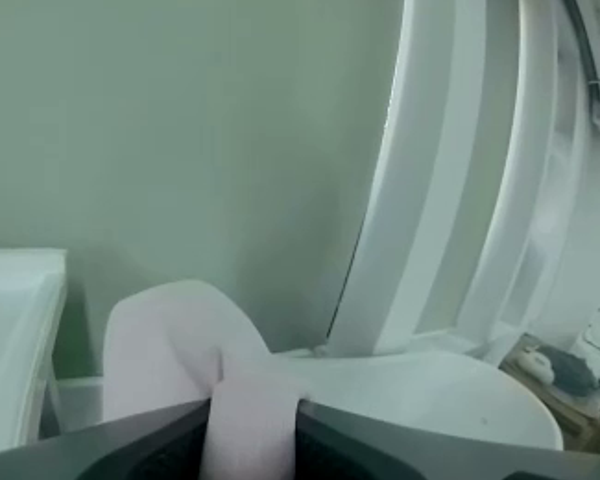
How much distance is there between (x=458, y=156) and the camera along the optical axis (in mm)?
840

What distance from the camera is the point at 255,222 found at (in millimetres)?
702

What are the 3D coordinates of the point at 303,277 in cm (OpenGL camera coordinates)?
(1.3, -11.4, -84.9)

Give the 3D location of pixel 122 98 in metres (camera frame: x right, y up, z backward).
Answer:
(-0.334, 0.293, -0.453)

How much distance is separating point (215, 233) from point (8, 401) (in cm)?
53.8

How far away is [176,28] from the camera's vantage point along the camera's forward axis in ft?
1.560

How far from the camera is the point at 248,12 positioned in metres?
0.551

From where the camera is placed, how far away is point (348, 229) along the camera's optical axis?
2.964 feet

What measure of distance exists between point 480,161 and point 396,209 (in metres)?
0.728

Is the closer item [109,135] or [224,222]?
[109,135]

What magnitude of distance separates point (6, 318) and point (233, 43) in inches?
26.71

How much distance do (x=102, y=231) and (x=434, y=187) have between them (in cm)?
86.7

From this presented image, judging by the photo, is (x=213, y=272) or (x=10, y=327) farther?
(x=213, y=272)

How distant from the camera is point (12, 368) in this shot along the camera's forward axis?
0.163 m

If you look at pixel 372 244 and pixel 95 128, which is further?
pixel 372 244

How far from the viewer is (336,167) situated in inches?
31.86

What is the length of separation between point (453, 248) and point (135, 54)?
138.5 centimetres

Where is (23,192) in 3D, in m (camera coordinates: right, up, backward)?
(-0.527, 0.109, -0.376)

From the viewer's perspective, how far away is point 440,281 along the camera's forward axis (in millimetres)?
1299

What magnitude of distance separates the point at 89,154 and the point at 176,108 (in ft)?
0.666

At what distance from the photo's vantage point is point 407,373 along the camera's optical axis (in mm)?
904

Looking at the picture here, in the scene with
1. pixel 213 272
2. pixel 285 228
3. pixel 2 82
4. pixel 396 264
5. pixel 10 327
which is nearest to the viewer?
pixel 10 327

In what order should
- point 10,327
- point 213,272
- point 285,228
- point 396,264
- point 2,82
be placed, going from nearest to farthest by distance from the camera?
point 10,327
point 2,82
point 213,272
point 285,228
point 396,264
